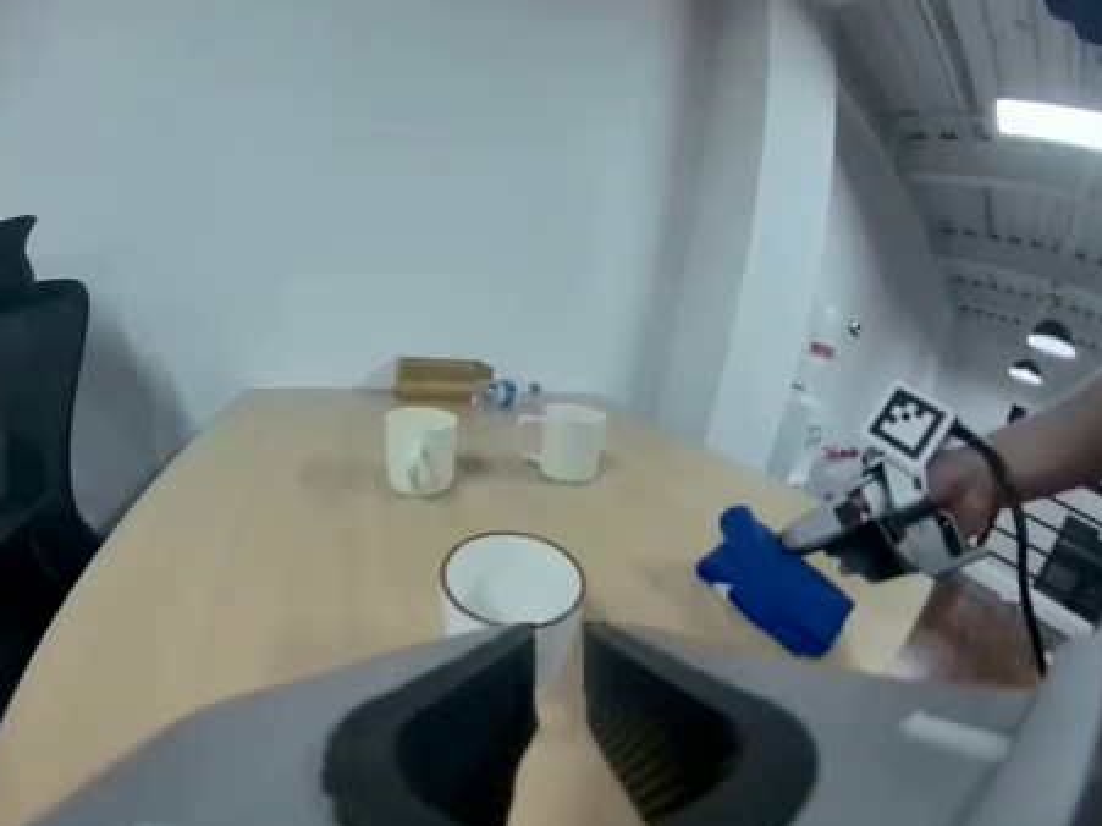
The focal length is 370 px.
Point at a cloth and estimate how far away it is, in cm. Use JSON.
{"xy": [768, 582], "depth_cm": 28.8}
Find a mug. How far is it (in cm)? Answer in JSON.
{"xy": [421, 433], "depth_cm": 39.5}
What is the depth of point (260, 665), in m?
0.186
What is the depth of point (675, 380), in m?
1.249
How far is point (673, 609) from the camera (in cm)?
30.6
